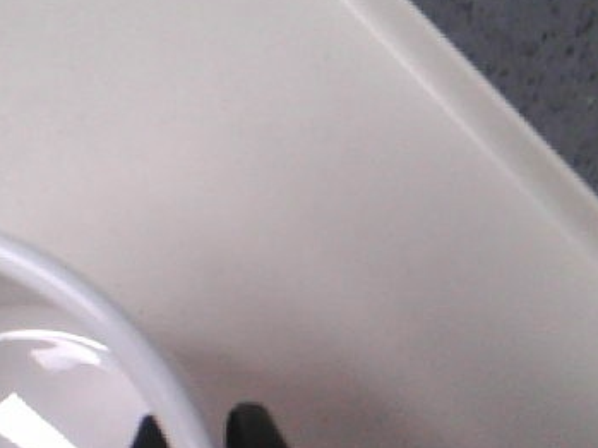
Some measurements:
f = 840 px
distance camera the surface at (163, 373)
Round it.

4 inches or so.

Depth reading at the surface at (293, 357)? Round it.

I'd say 9 inches.

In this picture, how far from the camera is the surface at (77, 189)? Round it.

The depth is 9 inches.

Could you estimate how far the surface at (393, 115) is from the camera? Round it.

It's 10 inches away.

